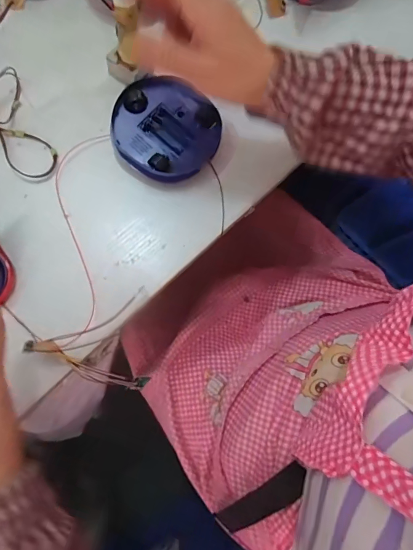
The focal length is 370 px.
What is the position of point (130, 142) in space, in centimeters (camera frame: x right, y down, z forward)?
(-8.0, -13.8, 36.6)

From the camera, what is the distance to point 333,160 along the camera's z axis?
0.334m

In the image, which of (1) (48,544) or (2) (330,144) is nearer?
(1) (48,544)

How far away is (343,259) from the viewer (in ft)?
1.808

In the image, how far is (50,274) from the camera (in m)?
0.374

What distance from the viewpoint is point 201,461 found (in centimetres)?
46.8

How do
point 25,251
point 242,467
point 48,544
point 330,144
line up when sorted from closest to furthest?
1. point 48,544
2. point 330,144
3. point 25,251
4. point 242,467

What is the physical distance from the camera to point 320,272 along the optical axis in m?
0.546

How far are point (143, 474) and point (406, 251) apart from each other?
32.48 inches

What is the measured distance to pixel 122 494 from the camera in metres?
0.954

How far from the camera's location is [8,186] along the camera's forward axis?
1.171ft

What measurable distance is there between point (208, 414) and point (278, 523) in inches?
5.31

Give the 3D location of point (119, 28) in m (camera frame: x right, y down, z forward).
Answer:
(-0.084, -0.235, 0.328)

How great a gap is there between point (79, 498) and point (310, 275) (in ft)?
2.563

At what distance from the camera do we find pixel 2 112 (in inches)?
14.34

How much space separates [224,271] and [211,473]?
0.852 ft

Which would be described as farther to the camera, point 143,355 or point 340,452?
point 143,355

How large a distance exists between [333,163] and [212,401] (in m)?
0.310

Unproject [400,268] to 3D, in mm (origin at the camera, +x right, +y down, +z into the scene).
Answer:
(357, -17, 743)

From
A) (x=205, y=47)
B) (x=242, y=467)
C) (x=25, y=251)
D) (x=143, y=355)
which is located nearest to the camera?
(x=205, y=47)

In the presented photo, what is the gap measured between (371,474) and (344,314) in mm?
259

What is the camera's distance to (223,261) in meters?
0.551

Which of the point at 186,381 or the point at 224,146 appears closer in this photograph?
the point at 224,146
